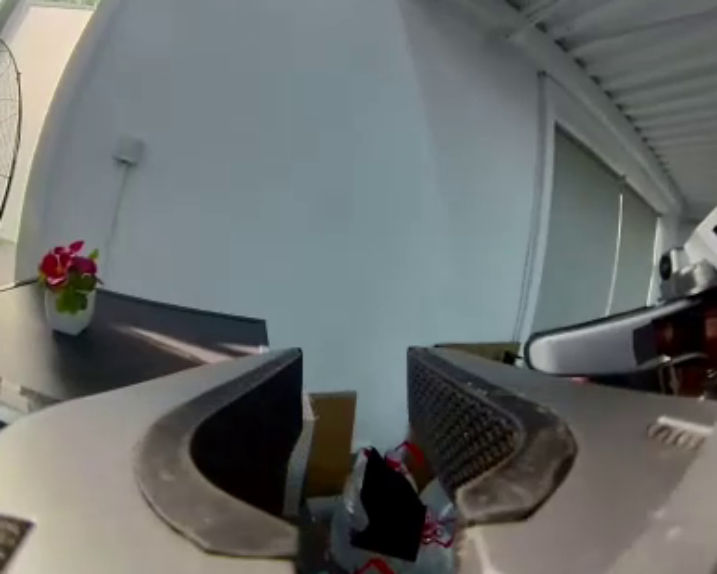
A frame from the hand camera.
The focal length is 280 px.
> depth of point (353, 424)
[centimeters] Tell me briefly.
118.8 centimetres.
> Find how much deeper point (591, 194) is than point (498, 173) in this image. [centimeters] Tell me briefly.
63.6 centimetres.
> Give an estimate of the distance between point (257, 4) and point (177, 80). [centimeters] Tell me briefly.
Best guess: 45.4 centimetres.
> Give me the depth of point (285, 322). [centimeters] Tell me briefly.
103.4 centimetres or so.
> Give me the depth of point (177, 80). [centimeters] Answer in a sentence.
Its depth is about 69.4 centimetres.
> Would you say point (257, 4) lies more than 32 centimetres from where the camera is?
Yep
